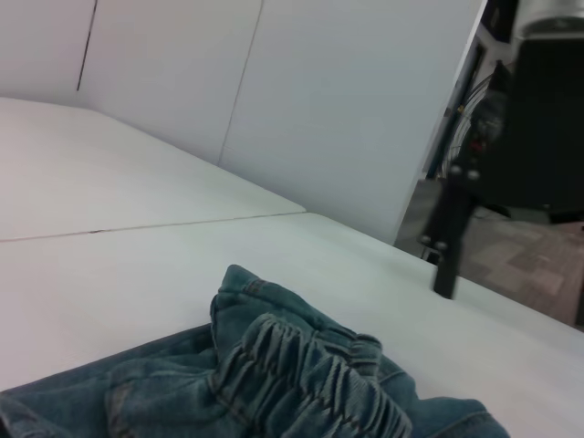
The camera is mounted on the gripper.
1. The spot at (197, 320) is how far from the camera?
Along the camera's viewing axis, the spot at (197, 320) is 456 mm out.
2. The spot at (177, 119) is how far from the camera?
Along the camera's viewing axis, the spot at (177, 119) is 1154 mm out.
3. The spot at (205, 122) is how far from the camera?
Along the camera's viewing axis, the spot at (205, 122) is 1124 mm out.
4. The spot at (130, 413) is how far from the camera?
Along the camera's viewing axis, the spot at (130, 413) is 283 mm out.
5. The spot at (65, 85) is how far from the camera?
Along the camera's viewing axis, the spot at (65, 85) is 1203 mm out.
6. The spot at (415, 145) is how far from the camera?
Along the camera's viewing axis, the spot at (415, 145) is 930 mm out.
